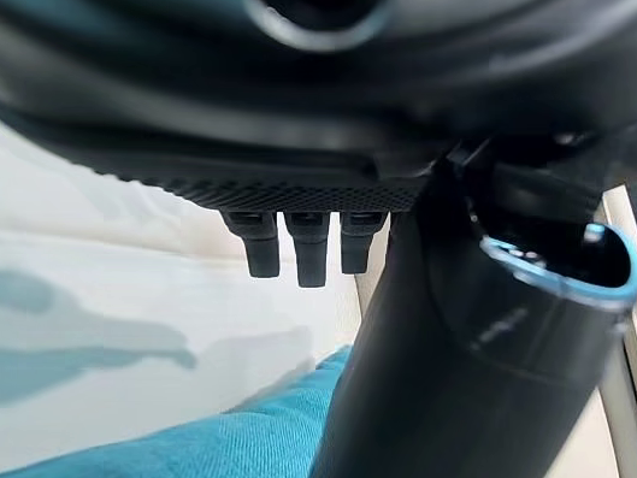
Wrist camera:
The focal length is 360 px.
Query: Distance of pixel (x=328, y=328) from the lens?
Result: 43.5cm.
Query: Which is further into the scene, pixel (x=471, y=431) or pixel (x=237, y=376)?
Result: Pixel (x=237, y=376).
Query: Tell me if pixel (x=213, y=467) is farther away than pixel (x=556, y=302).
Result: Yes.
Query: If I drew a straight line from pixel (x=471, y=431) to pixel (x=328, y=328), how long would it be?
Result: 37.0cm.
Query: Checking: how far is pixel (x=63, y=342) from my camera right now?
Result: 22.4cm.
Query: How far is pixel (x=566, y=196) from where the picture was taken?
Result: 6.4cm.
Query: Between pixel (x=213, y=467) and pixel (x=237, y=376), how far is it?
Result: 18.9cm.
